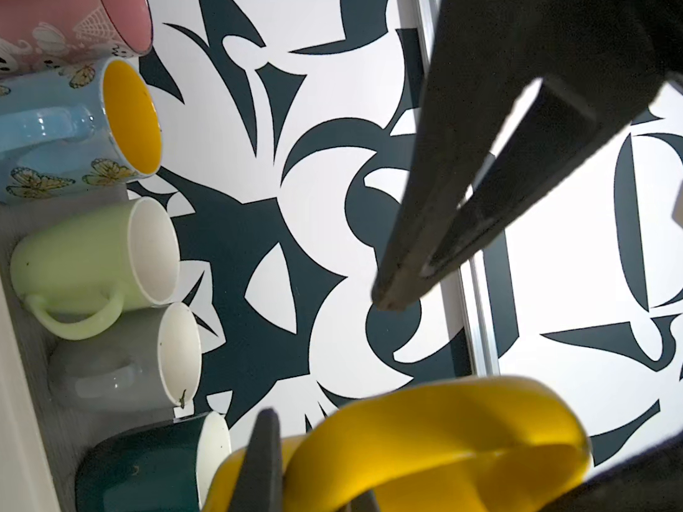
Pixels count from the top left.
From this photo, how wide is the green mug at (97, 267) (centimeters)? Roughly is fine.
Approximately 8 cm.

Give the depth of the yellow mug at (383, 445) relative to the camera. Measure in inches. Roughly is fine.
Estimated at 3 in.

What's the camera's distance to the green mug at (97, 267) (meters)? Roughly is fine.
Maybe 0.30 m.

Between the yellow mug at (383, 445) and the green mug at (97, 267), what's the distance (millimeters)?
I'd say 289 mm.

